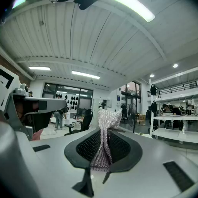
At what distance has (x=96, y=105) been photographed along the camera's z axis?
348.9 cm

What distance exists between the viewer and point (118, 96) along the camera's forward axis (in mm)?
4569

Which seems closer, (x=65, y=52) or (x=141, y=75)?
(x=65, y=52)

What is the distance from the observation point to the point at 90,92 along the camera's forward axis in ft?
13.638

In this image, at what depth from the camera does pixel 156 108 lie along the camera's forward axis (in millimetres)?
914

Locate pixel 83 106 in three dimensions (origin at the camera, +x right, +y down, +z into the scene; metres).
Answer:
(-1.066, 0.509, 3.912)

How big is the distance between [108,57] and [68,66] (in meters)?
1.772

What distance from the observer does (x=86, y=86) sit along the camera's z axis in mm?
3857

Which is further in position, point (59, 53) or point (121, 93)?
point (121, 93)

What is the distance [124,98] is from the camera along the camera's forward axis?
15.786ft

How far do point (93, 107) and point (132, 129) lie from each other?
2379 mm

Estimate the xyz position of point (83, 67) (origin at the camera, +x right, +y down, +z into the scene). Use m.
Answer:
(-0.616, -1.233, 2.124)

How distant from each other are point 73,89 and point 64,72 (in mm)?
1346

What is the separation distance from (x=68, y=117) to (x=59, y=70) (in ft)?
8.725

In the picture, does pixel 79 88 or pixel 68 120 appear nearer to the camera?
pixel 68 120

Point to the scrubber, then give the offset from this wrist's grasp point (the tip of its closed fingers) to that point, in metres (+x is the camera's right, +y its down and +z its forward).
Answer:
[104,149], offset (0.004, 0.041, -0.015)

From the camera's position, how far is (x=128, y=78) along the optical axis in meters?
2.594

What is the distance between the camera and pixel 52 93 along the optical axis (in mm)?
3336
